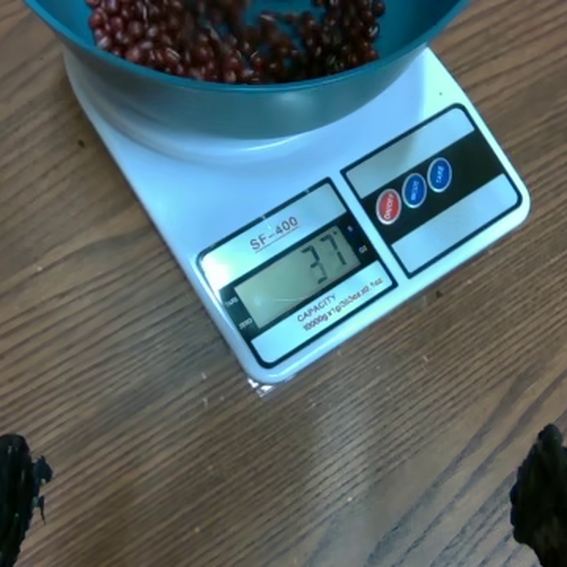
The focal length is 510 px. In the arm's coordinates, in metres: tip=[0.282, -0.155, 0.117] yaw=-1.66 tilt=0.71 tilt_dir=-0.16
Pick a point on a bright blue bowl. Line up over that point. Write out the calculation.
Bright blue bowl: pixel (241, 111)
Going straight down, the gripper lands at: (266, 438)
Offset right in the picture ~ -0.011 m
Offset up in the picture ~ 0.098 m
Picture right, in the arm's axes = (cos(yaw), sin(yaw)) = (cos(-1.66), sin(-1.66)) = (-0.089, -0.996)
Picture up, in the arm's axes = (-sin(yaw), cos(yaw)) = (0.996, -0.089)
Move = offset right * picture right + offset up * picture up = -0.011 * (-0.089, -0.996) + 0.098 * (0.996, -0.089) = (0.099, 0.002) m
New position = tip + move = (0.282, -0.155) + (0.099, 0.002) = (0.381, -0.153) m
Length of the move = sqrt(0.099**2 + 0.002**2) = 0.099 m
Already lined up (within 0.02 m)? 0.099 >= 0.02, so no
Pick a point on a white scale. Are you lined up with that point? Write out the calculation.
White scale: pixel (318, 221)
Going straight down, the gripper lands at: (266, 438)
Offset right in the picture ~ 0.020 m
Offset up in the picture ~ 0.089 m
Picture right, in the arm's axes = (cos(yaw), sin(yaw)) = (cos(-1.66), sin(-1.66)) = (-0.089, -0.996)
Picture up, in the arm's axes = (-sin(yaw), cos(yaw)) = (0.996, -0.089)
Move = offset right * picture right + offset up * picture up = 0.020 * (-0.089, -0.996) + 0.089 * (0.996, -0.089) = (0.087, -0.028) m
New position = tip + move = (0.282, -0.155) + (0.087, -0.028) = (0.369, -0.183) m
Length of the move = sqrt(0.087**2 + (-0.028)**2) = 0.091 m
Lined up (within 0.02 m)? 0.091 >= 0.02, so no
